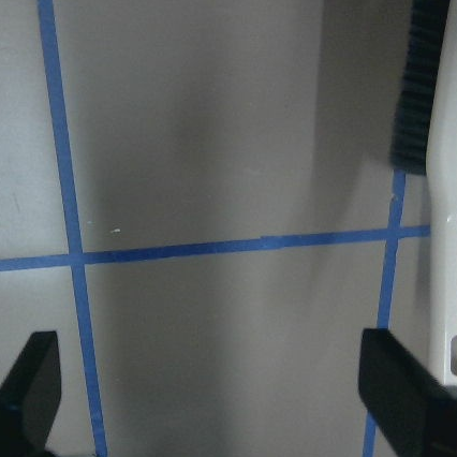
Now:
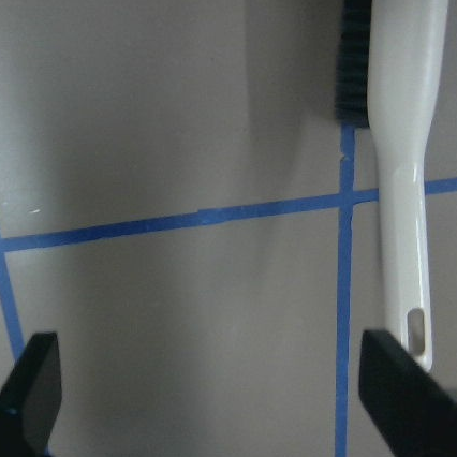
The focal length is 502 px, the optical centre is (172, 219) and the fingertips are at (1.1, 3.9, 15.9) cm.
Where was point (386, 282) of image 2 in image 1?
[432, 311]
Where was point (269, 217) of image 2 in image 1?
[323, 245]
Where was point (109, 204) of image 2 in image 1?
[182, 227]
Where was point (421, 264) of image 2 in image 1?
out of view
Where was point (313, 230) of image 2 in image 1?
[361, 258]
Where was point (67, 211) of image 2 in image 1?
[143, 232]
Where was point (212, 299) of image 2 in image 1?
[266, 315]
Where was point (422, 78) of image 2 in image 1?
out of view
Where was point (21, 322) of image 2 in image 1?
[93, 327]
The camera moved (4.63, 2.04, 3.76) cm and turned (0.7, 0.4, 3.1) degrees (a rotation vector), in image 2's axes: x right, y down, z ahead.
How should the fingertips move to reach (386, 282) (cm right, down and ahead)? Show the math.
Same point in image 1: (432, 311)
Lens distortion: small
With the camera's turn undone = (432, 311) rotated by (-0.7, -0.4, -3.1) degrees = (433, 303)
Disparity in x = 433 - 386 = 47 px
Pixels from centre = 433 - 172 = 261 px
Depth = (focal length · move right - pixels from centre · move ahead) / disparity = (502 · 4.63 - 261 · 3.76) / 47 = (2324.26 - 981.36) / 47 = 1342.9 / 47 = 28.6 cm
Right of the camera = (x - centre x) · depth / focal length = (386 - 172) · 28.6 / 502 = 12.2 cm
Down from the camera = (y - centre y) · depth / focal length = (282 - 219) · 28.6 / 502 = 3.6 cm
From the fingertips = (right, down, depth) - fingertips = (12.2, 3.6, 28.6) - (1.1, 3.9, 15.9) = (11.1, -0.3, 12.7) cm
Between the fingers? no
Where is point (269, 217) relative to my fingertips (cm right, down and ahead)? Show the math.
Same point in image 1: (323, 245)
Lens distortion: small
With the camera's turn undone = (323, 245) rotated by (-0.7, -0.4, -3.1) degrees = (321, 243)
Disparity in x = 321 - 269 = 52 px
Pixels from centre = 321 - 172 = 149 px
Depth = (focal length · move right - pixels from centre · move ahead) / disparity = (502 · 4.63 - 149 · 3.76) / 52 = (2324.26 - 560.24) / 52 = 1764.02 / 52 = 33.9 cm
Right of the camera = (x - centre x) · depth / focal length = (269 - 172) · 33.9 / 502 = 6.6 cm
Down from the camera = (y - centre y) · depth / focal length = (217 - 219) · 33.9 / 502 = -0.1 cm
From the fingertips = (right, down, depth) - fingertips = (6.6, -0.1, 33.9) - (1.1, 3.9, 15.9) = (5.5, -4.0, 18.0) cm
Between the fingers? no
